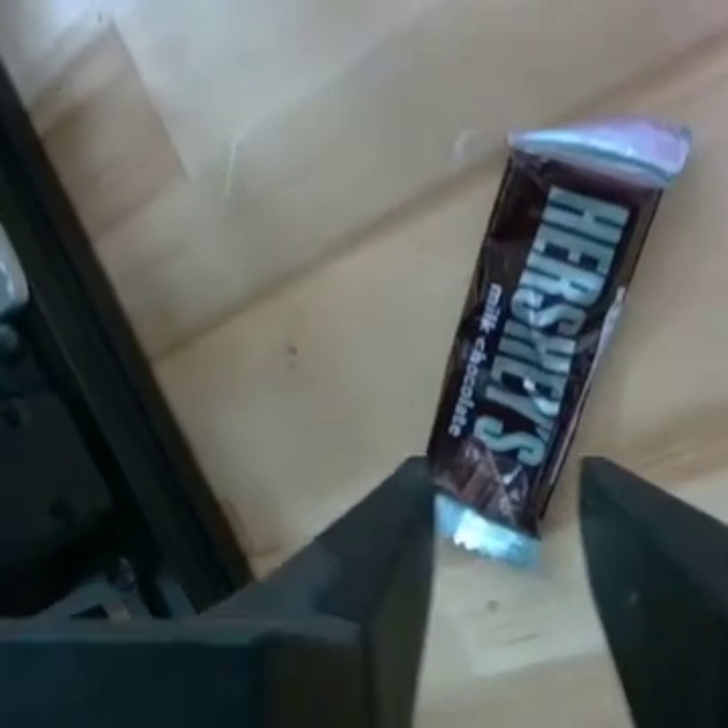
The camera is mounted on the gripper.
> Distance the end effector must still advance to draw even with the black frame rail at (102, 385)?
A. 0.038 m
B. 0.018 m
A
